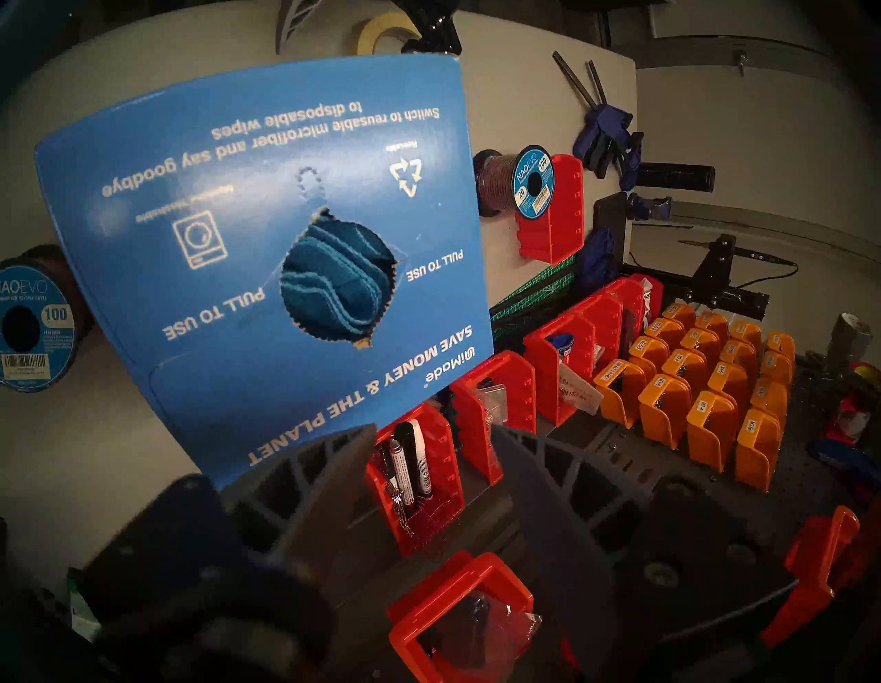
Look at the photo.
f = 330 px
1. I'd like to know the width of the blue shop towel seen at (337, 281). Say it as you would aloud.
five centimetres
